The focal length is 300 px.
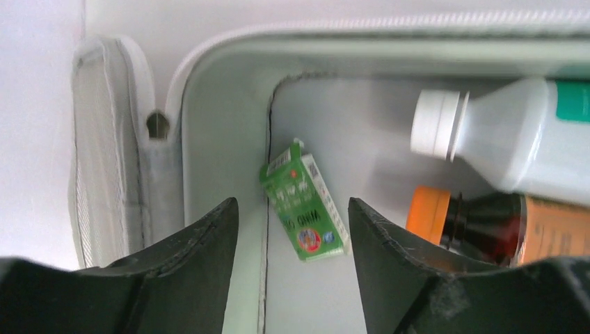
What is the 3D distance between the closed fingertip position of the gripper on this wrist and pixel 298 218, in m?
0.034

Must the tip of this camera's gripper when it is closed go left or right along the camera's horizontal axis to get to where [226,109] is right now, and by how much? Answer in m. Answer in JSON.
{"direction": "left", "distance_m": 0.035}

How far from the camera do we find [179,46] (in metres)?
0.225

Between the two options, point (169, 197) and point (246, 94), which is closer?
point (169, 197)

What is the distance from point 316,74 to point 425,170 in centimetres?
8.2

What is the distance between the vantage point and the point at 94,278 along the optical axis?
43 mm

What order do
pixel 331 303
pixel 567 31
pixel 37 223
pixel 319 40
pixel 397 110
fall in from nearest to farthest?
pixel 567 31 < pixel 319 40 < pixel 397 110 < pixel 331 303 < pixel 37 223

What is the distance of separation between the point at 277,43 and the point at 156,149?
7.3 centimetres

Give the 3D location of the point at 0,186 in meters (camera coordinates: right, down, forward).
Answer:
(-0.265, 0.015, 0.265)

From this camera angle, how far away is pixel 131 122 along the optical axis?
131mm

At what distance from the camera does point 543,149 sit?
103 mm

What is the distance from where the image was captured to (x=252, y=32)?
104 mm

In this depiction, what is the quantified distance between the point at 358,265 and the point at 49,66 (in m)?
0.313

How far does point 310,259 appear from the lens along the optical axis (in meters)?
0.189

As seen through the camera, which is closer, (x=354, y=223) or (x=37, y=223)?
(x=354, y=223)

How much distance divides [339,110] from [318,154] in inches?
1.16

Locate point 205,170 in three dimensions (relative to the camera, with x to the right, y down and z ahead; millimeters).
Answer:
(-48, 1, 157)

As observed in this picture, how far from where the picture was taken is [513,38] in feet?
0.251

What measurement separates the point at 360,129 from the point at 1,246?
349 millimetres

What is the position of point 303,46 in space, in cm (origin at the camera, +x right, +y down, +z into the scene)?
(0.2, -4.1, 10.0)

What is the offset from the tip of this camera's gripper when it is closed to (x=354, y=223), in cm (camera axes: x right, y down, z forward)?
(2.7, 0.7, -1.7)

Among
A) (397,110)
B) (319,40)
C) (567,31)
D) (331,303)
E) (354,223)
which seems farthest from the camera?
(331,303)

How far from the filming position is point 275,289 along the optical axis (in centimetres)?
22.3

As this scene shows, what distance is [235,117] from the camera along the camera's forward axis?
16.8 cm

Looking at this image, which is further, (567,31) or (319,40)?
(319,40)

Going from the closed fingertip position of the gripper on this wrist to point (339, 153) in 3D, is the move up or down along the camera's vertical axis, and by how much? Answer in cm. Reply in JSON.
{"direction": "up", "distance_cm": 2.7}

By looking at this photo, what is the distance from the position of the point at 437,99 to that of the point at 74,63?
303 mm
